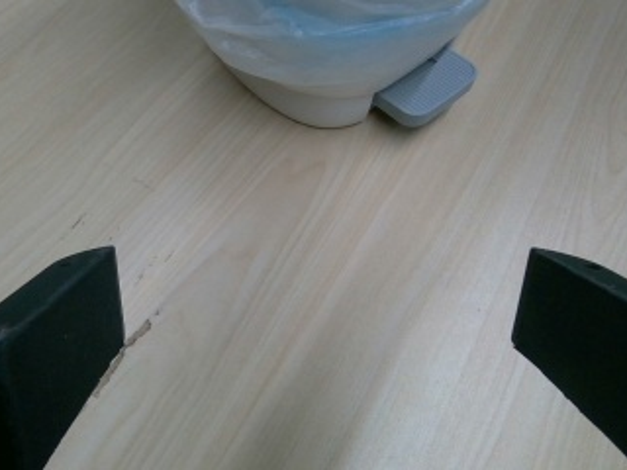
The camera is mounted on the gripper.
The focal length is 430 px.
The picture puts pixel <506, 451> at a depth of 212 millimeters.
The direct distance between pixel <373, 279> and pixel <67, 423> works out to 194 millimeters.
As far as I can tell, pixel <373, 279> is 249 millimeters from the camera.
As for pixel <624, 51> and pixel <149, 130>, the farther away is pixel <624, 51>.
